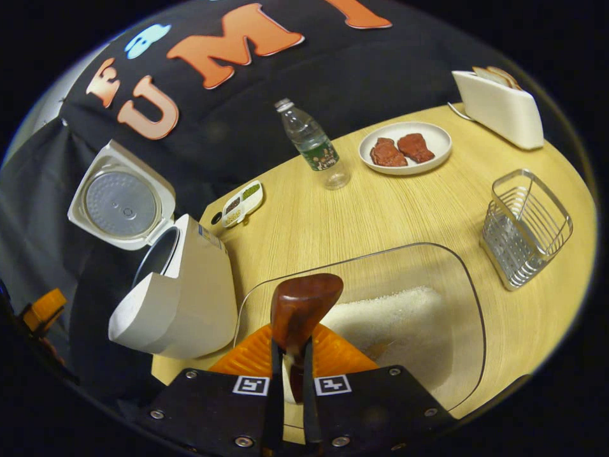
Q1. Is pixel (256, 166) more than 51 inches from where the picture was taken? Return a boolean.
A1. false

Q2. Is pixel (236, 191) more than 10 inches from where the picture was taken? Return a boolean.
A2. true

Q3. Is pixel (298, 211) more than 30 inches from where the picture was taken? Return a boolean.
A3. false

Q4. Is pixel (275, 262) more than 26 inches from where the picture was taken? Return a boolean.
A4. false

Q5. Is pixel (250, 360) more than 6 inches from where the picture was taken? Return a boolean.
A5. false

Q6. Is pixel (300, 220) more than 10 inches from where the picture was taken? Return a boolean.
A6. true

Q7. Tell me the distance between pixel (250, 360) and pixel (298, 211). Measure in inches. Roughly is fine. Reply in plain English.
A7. About 15 inches, straight-line.

